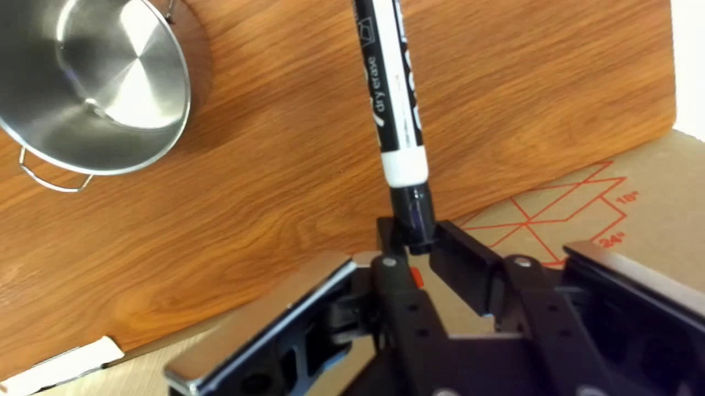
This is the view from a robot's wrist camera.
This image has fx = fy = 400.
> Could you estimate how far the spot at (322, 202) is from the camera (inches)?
11.8
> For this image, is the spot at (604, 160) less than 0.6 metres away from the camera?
yes
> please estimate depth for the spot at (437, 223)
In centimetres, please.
16.2
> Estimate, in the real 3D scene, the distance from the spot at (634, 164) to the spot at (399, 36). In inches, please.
9.1
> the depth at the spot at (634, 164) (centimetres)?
28.4
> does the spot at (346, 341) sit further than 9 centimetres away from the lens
yes
